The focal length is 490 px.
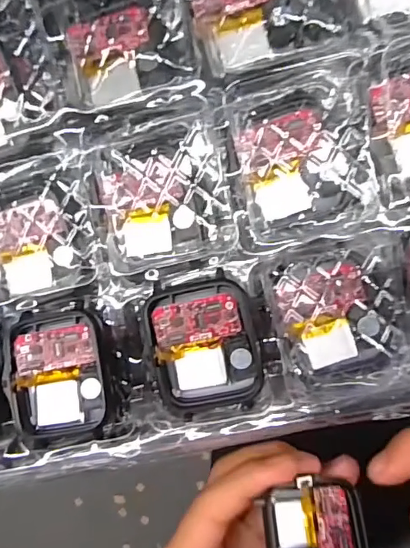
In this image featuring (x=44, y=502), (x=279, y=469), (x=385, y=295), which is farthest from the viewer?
(x=44, y=502)

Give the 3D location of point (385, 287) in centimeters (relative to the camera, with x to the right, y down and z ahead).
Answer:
(6.1, 0.5, 16.3)

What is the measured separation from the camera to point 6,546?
1.041 m

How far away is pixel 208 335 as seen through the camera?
0.169 m

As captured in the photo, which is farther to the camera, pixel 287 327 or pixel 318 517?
pixel 318 517

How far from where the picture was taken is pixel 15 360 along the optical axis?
17.9 cm

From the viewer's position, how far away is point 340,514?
195 millimetres

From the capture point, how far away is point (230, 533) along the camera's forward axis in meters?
0.224

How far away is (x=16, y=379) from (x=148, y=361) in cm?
5.1

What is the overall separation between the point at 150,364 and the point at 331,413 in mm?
66

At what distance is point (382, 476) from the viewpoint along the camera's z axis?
0.607 ft

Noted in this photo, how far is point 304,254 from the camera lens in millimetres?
168

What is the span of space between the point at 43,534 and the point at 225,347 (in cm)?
112.1

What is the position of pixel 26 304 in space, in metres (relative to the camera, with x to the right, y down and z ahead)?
(-0.064, 0.011, 0.176)

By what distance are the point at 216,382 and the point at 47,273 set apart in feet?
0.260

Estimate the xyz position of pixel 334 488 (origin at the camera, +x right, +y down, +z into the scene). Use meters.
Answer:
(0.055, 0.090, 0.200)

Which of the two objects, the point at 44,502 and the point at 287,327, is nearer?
the point at 287,327

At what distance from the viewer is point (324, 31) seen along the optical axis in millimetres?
158

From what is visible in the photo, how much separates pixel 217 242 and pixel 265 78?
0.057 metres

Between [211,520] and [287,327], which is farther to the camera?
[211,520]

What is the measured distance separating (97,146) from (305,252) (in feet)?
0.272

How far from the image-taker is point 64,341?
0.177 m

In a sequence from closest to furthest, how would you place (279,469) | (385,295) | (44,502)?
(385,295), (279,469), (44,502)
